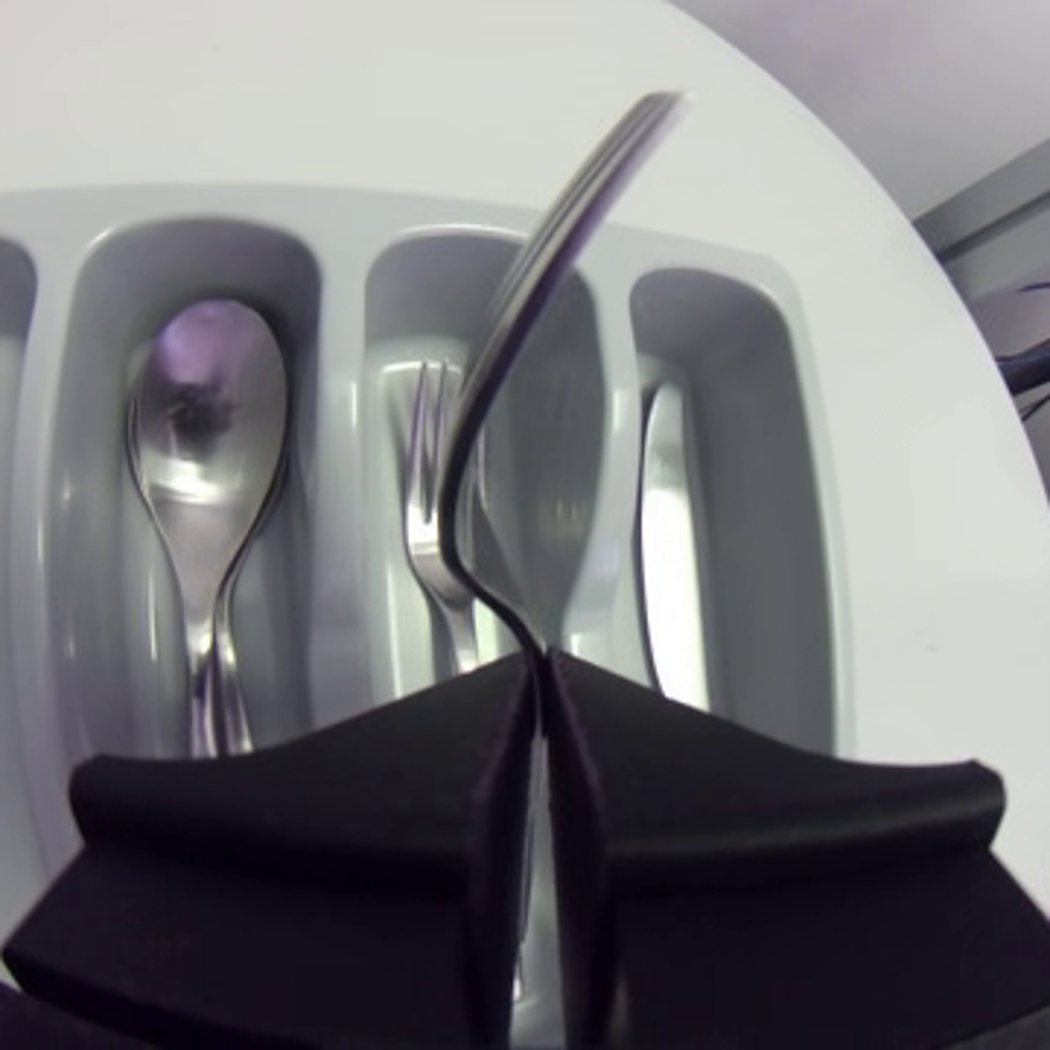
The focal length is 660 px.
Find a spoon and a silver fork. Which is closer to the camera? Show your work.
Spoon: pixel (208, 406), depth ~ 14.6 cm
Silver fork: pixel (436, 395), depth ~ 18.9 cm
Comparison: 14.6 < 18.9
Closer to the camera: spoon
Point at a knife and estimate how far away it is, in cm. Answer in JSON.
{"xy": [669, 529], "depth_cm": 21.1}
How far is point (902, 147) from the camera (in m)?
0.555
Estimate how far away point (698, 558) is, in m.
0.211
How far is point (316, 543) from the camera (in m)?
0.135
